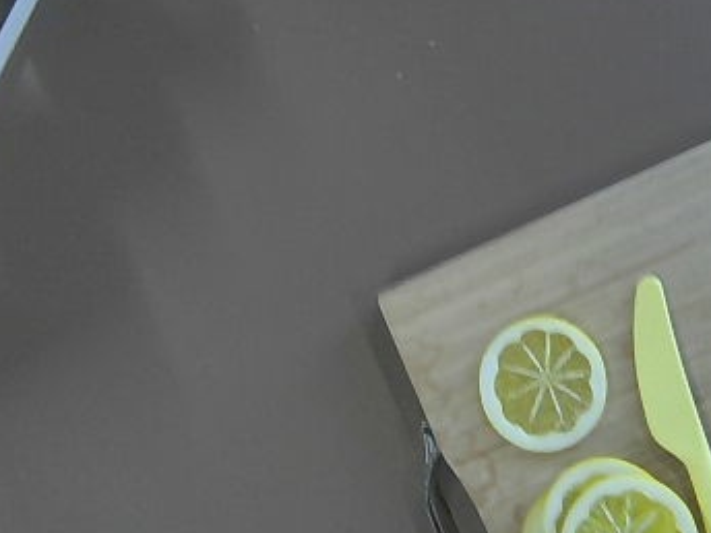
- distance from camera to the surface at x=559, y=453: 394mm
- the surface at x=127, y=9 depth from viewpoint: 459mm
- camera-to-surface at x=50, y=364 distance: 444mm
- range to the surface at x=608, y=232: 402mm
- depth at the surface at x=164, y=343: 439mm
- viewer distance to the surface at x=402, y=166: 433mm
